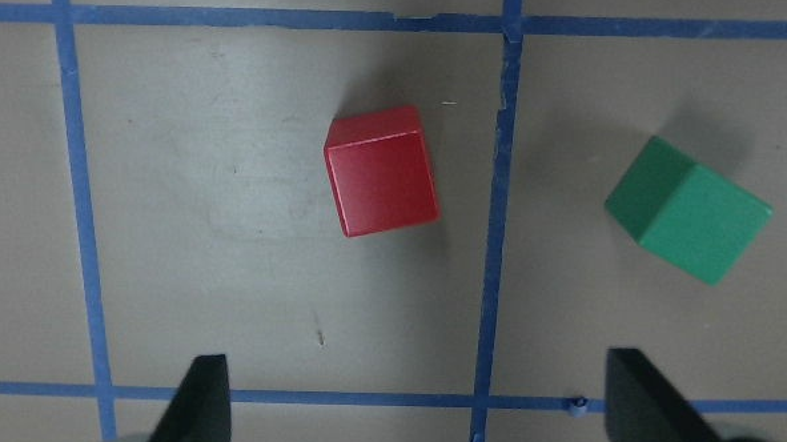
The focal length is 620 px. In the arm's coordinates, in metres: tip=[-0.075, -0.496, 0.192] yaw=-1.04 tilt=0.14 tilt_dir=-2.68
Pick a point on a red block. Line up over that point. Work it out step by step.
Red block: pixel (377, 157)
Spot straight below the gripper: (394, 188)
Offset right in the picture ≈ -0.008 m
Offset up in the picture ≈ 0.015 m
Picture right, in the arm's axes = (cos(yaw), sin(yaw)) = (cos(-1.04), sin(-1.04)) = (0.506, -0.862)
Picture up, in the arm's axes = (-sin(yaw), cos(yaw)) = (0.862, 0.506)
Move = offset right · picture right + offset up · picture up = -0.008 · (0.506, -0.862) + 0.015 · (0.862, 0.506) = (0.009, 0.014) m
Goal = tip + move = (-0.075, -0.496) + (0.009, 0.014) = (-0.066, -0.482) m
Length of the move = √(0.009² + 0.014²) = 0.017 m
Already lined up (within 0.02 m)? 0.017 < 0.02, so yes
